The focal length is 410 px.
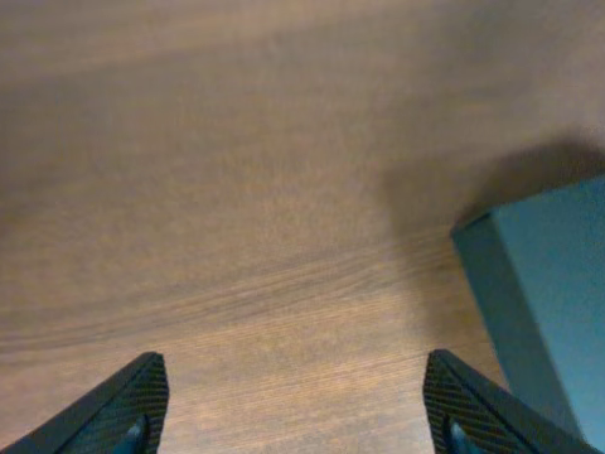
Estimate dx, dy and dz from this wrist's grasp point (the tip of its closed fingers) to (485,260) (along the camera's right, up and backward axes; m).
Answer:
(0.140, 0.009, -0.214)

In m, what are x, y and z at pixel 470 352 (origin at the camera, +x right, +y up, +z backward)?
(0.140, -0.104, -0.340)

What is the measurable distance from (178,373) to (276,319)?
0.302 feet

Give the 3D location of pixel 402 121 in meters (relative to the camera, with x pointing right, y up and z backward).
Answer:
(0.095, 0.100, -0.388)

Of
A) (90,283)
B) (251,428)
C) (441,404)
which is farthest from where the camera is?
(90,283)

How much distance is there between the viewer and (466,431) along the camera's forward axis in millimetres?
76

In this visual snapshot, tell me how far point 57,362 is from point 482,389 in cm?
36.6

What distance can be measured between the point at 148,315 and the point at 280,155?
0.601 feet

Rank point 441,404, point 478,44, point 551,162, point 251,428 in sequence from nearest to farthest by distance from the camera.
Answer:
point 441,404, point 251,428, point 551,162, point 478,44

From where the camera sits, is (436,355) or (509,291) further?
(509,291)

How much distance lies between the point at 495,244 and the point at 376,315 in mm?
113

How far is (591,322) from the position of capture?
26.5 cm

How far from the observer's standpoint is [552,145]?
383mm

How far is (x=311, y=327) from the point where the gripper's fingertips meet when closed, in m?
0.255

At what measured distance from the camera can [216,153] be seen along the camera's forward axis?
0.380 meters

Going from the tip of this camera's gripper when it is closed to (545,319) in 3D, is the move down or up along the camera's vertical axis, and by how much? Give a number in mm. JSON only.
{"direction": "down", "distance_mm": 26}

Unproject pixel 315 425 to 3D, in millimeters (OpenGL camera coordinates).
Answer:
(11, -159, -327)

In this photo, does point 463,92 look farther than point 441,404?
Yes

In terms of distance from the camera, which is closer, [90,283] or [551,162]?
[90,283]

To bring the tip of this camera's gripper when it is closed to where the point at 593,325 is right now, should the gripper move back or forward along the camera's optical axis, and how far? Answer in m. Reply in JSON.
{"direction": "forward", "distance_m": 0.169}

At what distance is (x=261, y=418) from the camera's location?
12.92 inches

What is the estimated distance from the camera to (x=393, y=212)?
36.8 cm

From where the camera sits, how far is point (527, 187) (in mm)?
373

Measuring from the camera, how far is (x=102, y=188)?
37.2 centimetres

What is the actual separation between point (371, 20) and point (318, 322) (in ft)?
0.993

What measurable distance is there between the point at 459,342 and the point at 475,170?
15.5 cm

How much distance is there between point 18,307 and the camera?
1.141 feet
